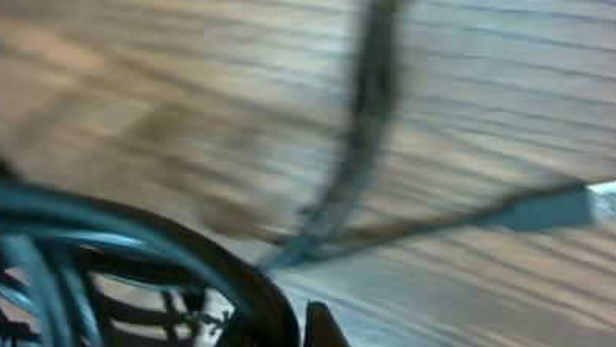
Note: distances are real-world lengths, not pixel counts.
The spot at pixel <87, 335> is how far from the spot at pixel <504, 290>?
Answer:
14.0 centimeters
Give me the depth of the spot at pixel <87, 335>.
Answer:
12.3 centimeters
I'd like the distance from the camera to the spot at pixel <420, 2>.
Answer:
17.6 centimeters
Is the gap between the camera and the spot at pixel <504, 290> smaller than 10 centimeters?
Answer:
No
